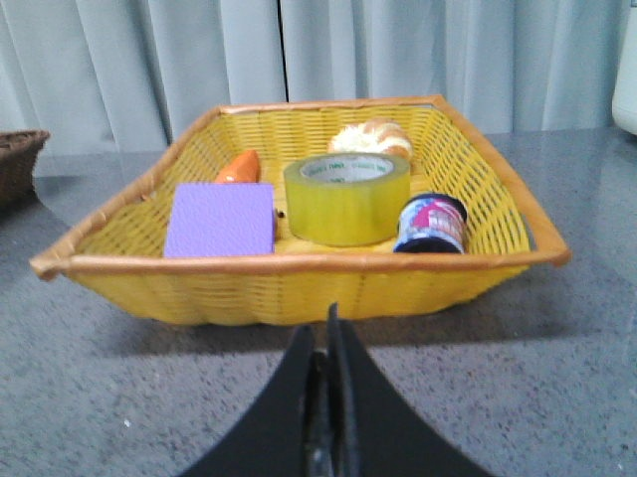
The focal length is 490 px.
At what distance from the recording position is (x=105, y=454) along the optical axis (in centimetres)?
23.0

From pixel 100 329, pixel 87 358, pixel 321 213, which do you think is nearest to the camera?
pixel 87 358

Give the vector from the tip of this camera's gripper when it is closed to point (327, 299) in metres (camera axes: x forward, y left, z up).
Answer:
(0.163, -0.004, -0.010)

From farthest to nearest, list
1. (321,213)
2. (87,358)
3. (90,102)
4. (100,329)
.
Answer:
(90,102), (321,213), (100,329), (87,358)

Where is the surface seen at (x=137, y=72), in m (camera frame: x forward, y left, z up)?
(0.738, 0.265, 0.232)

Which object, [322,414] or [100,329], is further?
[100,329]

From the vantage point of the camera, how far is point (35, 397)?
27.0 centimetres

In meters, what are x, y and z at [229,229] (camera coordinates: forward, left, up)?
(0.286, 0.050, -0.001)

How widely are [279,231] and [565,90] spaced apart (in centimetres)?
51.5

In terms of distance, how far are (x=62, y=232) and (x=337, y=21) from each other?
0.46 m

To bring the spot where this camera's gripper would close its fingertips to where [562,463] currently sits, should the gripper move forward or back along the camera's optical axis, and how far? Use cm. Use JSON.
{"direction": "forward", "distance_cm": 9.0}

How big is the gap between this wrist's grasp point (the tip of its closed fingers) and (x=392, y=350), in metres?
0.17

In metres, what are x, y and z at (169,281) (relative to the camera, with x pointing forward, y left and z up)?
(0.266, 0.079, -0.030)

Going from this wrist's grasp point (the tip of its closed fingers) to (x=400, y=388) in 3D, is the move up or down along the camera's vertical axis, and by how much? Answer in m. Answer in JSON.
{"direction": "down", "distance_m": 0.051}

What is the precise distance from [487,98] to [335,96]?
221 mm

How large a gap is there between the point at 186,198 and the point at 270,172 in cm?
28.6

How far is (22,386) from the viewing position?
27.9cm

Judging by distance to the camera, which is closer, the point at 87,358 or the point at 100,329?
the point at 87,358

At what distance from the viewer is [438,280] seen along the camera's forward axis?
10.55 inches

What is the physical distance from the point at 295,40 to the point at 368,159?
330 mm

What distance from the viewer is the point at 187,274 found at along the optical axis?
0.849 feet

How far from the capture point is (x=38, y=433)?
24.5cm

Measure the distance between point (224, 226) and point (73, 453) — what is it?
13.5 centimetres

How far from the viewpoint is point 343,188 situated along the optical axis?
379 millimetres

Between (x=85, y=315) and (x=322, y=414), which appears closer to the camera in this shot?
(x=322, y=414)

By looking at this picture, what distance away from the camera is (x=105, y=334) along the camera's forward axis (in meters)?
0.32

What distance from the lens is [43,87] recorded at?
0.76m
